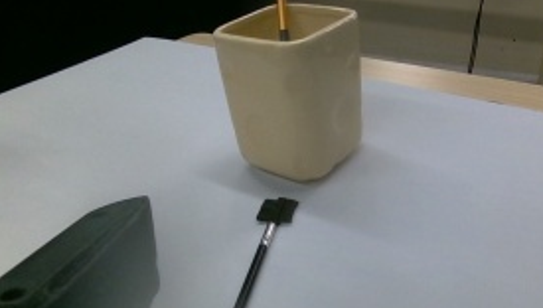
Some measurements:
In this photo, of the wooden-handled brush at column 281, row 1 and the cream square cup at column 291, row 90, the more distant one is the wooden-handled brush.
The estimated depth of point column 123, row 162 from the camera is 397 mm.
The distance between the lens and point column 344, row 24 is 288 mm.
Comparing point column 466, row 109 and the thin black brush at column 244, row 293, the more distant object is point column 466, row 109.
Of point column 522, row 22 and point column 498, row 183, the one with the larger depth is point column 522, row 22.
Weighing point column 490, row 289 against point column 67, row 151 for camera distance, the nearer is point column 490, row 289.
